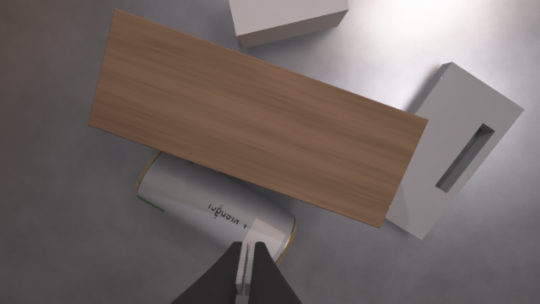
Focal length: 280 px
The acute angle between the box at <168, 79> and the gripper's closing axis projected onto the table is 19°.
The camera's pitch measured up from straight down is 10°.
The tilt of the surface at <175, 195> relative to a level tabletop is 5°.
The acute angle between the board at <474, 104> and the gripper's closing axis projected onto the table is 59°.
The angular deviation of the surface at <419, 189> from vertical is 90°.
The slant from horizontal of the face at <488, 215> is 0°.
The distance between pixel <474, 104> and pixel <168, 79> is 9 inches.
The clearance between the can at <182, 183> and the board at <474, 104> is 2 inches.
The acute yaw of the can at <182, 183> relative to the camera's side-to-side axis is 30°.
